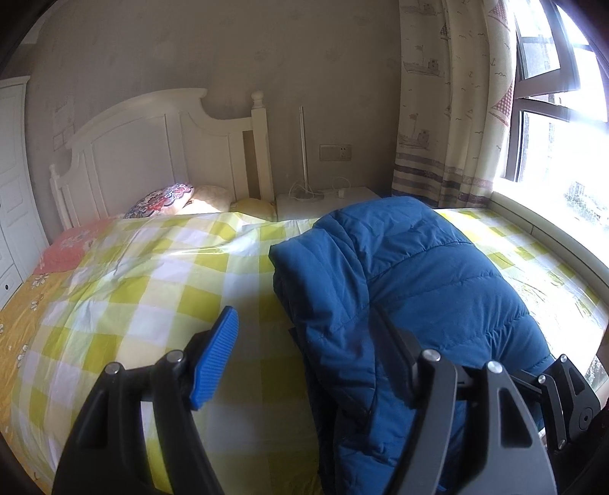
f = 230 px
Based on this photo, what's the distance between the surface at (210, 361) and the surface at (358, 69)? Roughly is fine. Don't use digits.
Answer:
Fifty-four inches
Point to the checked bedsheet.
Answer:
(152, 273)
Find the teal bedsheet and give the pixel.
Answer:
Can't see any teal bedsheet
